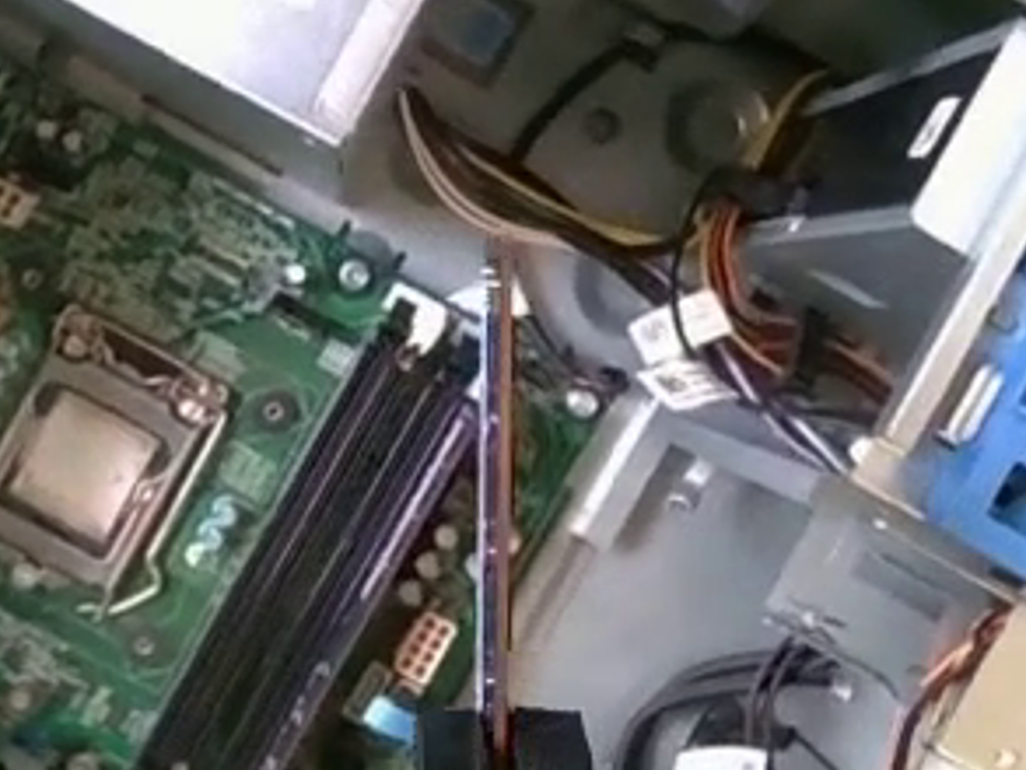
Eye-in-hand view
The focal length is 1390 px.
Based on the image, is the processor socket more than 1.2 in across? -> yes
how far and which way, in camera directions (left/right, up/down, forward/back), is the green motherboard at (5, 379) from the processor socket at (96, 460)? (in inches) A rough figure will do. -> 1 left, 1 up and 0 forward
